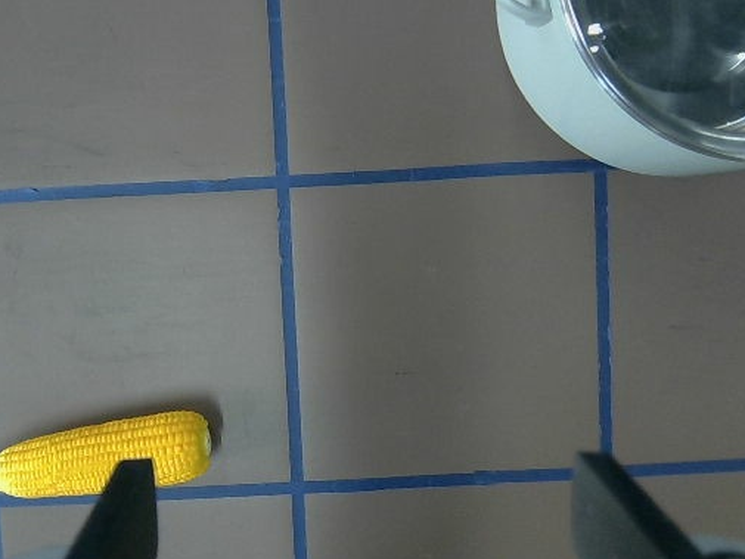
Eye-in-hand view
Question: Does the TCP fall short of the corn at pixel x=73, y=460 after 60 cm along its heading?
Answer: no

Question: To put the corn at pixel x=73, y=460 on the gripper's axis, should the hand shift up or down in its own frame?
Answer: down

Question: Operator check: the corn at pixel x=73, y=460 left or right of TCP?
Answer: left

